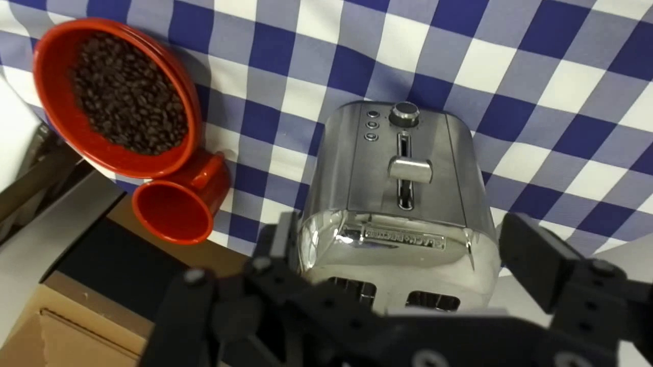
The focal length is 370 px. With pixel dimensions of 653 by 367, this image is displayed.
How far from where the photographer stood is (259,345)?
0.106 meters

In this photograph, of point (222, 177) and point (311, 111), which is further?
point (222, 177)

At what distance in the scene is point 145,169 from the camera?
0.406m

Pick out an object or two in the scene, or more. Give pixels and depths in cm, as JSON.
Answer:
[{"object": "red handled cup", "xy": [173, 212], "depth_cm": 44.9}, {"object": "toaster", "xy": [380, 195], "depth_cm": 26.5}]

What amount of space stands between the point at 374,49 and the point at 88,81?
29.3cm

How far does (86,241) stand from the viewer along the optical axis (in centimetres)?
74.2

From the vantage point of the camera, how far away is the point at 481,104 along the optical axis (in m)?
0.365

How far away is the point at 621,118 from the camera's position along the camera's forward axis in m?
0.353

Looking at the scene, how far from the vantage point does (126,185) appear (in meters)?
0.495

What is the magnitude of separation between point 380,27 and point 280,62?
102 mm

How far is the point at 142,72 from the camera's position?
37.3 centimetres

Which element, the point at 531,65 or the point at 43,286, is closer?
the point at 531,65

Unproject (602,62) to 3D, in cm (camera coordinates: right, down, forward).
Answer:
(24.0, -10.7, 32.8)

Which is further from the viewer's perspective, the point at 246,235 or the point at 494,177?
the point at 246,235

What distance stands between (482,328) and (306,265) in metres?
0.182

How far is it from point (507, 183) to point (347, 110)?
0.661 feet

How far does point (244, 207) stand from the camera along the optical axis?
0.499 m

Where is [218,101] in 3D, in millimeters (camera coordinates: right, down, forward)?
(-121, -91, 409)
